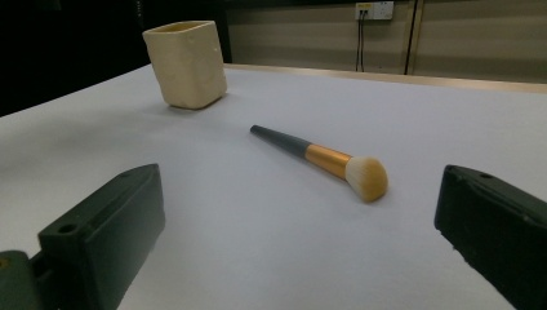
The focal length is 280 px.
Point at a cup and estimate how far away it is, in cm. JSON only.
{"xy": [183, 45], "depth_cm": 35.5}
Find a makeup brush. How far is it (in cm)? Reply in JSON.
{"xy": [361, 171], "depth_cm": 21.5}
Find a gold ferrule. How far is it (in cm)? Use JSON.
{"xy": [330, 159], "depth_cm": 24.3}
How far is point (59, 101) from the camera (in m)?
0.519
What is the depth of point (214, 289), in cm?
17.0
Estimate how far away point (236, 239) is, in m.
0.201
